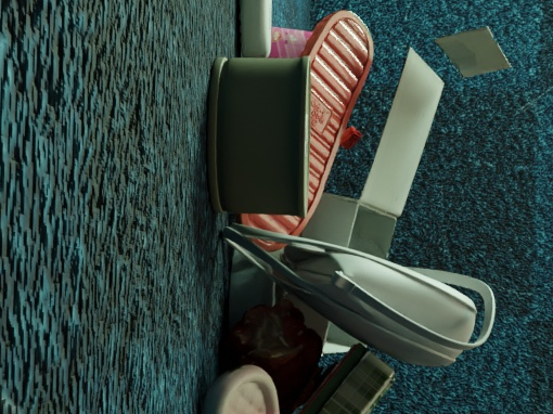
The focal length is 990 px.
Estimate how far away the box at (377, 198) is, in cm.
105.3
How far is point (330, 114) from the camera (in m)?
0.933
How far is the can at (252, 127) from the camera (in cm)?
79.5
